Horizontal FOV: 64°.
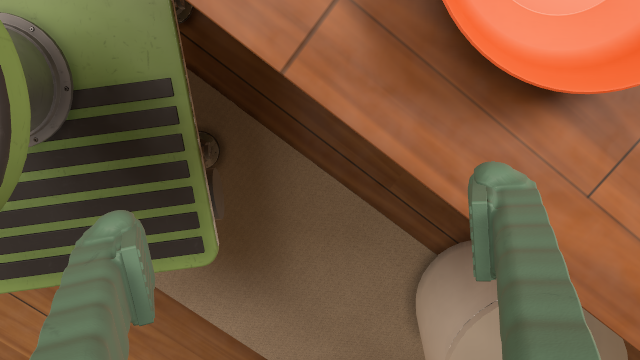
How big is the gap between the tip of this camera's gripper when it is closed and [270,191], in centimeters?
111.3

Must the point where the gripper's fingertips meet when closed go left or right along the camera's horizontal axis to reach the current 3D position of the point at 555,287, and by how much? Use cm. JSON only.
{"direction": "right", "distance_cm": 6.2}

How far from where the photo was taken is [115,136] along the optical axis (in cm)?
78.4

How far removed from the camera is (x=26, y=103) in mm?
494

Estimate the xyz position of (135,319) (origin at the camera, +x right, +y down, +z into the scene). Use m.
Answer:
(-0.070, 0.053, 0.197)

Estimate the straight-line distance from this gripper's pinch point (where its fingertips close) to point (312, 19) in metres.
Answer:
0.285

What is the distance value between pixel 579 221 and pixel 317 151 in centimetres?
85.7

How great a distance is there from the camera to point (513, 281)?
13.4 cm

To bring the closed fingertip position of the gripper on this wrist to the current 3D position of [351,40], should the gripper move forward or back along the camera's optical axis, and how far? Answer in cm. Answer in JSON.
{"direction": "forward", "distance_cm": 23.7}

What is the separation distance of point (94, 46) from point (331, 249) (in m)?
0.822

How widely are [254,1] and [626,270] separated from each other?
1.512 ft

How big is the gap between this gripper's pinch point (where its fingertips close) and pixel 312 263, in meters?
1.177

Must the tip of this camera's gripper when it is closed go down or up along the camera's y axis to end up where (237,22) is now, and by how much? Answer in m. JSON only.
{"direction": "up", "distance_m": 0.163}

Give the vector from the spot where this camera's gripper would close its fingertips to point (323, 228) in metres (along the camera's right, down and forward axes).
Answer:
(0.014, 0.107, 1.137)

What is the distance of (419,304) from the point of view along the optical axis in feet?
4.389

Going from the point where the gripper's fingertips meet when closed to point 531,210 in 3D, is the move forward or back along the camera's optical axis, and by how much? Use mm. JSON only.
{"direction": "back", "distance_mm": 55}

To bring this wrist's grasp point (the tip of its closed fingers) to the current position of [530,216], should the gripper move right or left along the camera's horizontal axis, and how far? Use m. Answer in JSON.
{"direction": "right", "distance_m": 0.076}

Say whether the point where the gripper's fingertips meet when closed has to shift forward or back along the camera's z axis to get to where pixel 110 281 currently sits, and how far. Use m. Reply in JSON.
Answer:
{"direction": "back", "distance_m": 0.060}

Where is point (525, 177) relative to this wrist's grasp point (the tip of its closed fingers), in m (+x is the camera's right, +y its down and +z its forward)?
(0.089, -0.023, -0.022)

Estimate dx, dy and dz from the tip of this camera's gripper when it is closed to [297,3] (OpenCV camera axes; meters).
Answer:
(-0.015, -0.179, 0.227)
